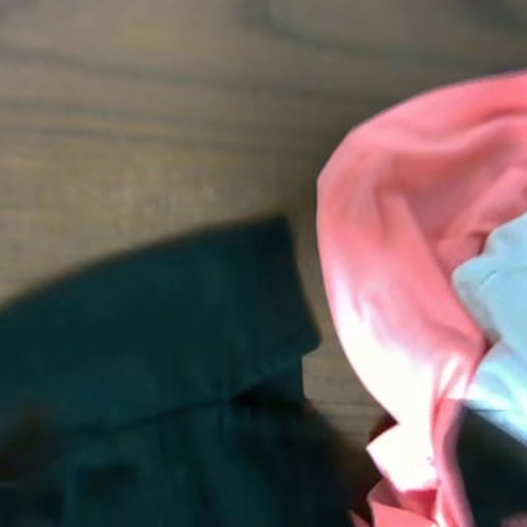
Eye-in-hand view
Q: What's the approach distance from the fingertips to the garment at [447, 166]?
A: approx. 11 centimetres
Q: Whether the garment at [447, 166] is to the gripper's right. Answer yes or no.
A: yes
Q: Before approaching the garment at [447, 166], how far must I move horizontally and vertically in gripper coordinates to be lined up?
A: right 8 centimetres, then up 3 centimetres
